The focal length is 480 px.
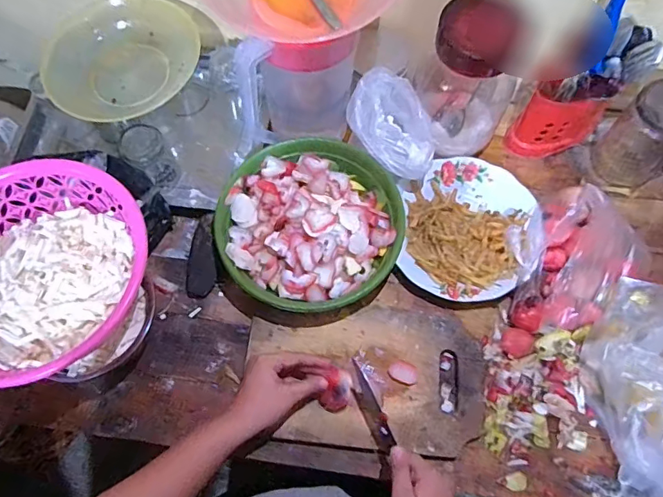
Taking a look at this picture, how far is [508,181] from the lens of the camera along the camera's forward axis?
2.295 feet

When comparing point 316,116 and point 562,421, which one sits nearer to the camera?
point 562,421

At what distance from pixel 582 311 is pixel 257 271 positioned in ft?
1.369

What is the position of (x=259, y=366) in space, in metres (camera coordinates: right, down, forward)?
(-0.083, 0.135, 0.526)

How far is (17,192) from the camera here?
0.566m

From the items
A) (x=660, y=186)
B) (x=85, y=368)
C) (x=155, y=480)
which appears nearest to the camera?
(x=155, y=480)

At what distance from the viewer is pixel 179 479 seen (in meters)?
0.440

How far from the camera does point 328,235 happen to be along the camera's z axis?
0.588 meters

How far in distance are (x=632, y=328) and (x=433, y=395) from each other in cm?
24.0

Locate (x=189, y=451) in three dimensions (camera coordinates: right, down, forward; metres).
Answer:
(-0.144, 0.205, 0.457)

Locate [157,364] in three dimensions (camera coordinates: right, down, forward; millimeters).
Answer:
(-236, 158, 620)

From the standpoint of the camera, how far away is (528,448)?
58.1cm

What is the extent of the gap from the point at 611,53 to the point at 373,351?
500 mm

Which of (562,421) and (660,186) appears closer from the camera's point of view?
(562,421)

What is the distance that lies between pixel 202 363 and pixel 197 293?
0.099 metres

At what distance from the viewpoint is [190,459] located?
0.453 metres

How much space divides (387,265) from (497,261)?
15.5 centimetres

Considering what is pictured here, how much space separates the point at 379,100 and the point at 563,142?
28.6 centimetres

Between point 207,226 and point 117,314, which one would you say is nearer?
point 117,314

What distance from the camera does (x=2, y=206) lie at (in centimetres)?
56.7

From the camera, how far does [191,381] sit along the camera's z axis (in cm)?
61.0

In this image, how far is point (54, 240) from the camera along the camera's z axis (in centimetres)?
53.9

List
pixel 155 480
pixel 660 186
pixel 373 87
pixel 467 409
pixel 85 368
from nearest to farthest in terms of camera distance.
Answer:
pixel 155 480
pixel 85 368
pixel 467 409
pixel 373 87
pixel 660 186
